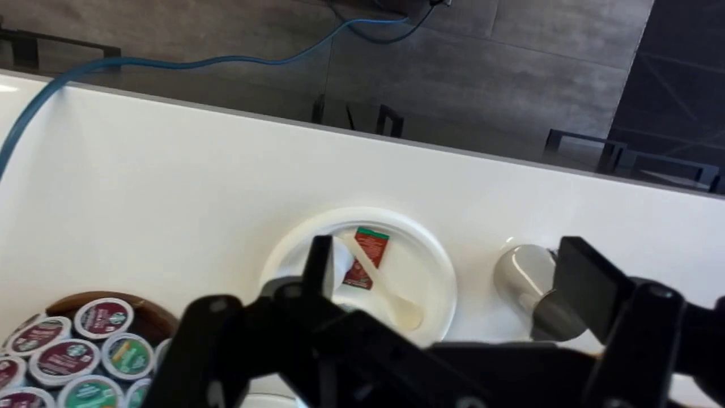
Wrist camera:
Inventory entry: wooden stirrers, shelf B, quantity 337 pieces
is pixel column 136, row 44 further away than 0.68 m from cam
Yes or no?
yes
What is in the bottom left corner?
Coffee pods in a brown container
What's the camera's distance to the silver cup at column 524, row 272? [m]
approx. 0.47 m
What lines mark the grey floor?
Thin, straight seams divide the grey floor into large tiles.
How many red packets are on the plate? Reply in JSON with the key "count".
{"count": 1}
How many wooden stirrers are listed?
The inventory lists 337 pieces of wooden stirrers.
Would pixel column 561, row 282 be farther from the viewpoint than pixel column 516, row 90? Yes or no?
no
